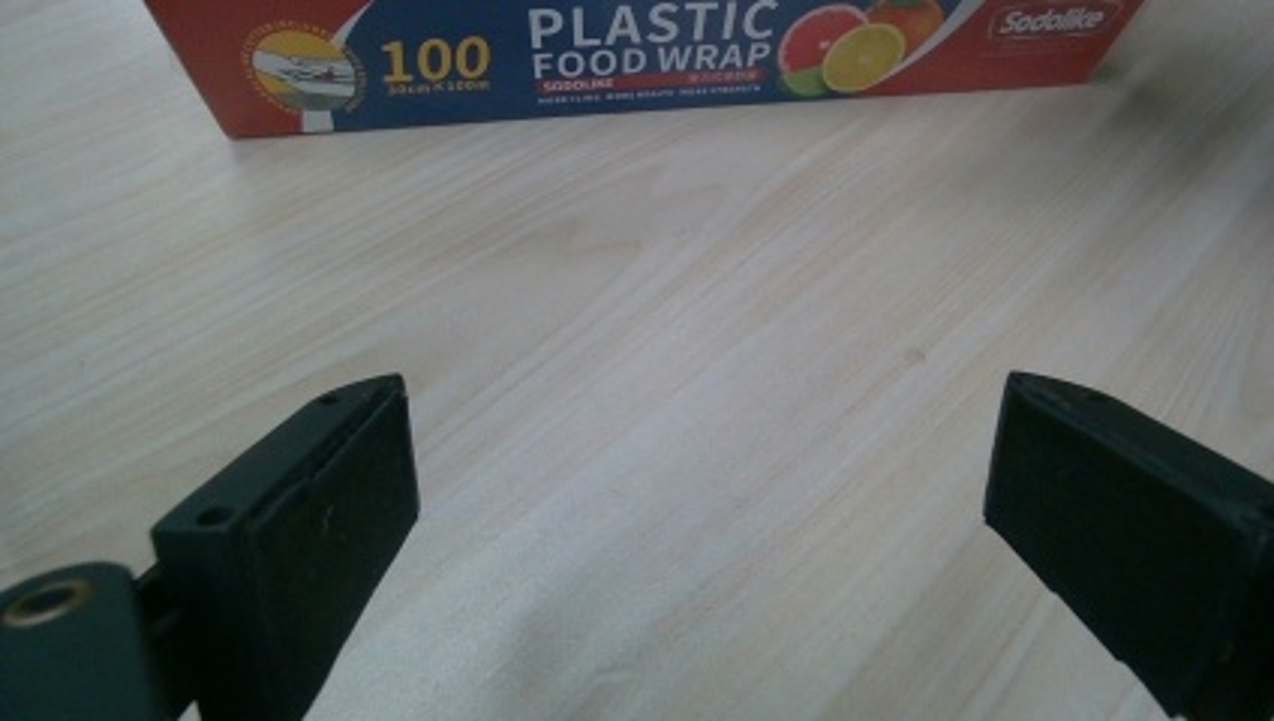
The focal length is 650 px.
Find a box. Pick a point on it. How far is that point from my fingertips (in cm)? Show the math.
Where the fingertips would meet: at (692, 404), depth: about 11.4 cm
Box: at (647, 52), depth: about 22.9 cm
Ahead = object depth - fingertip depth = 22.9 - 11.4 = 11.5 cm
Right of the fingertips: about -0.6 cm
Down from the fingertips: about -11.6 cm
Distance = sqrt(ahead^2 + right^2 + down^2) = sqrt(11.5^2 + (-0.6)^2 + (-11.6)^2) = 16.3 cm
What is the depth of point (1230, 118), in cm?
26.2
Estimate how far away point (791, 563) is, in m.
0.17
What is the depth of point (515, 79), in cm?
22.9
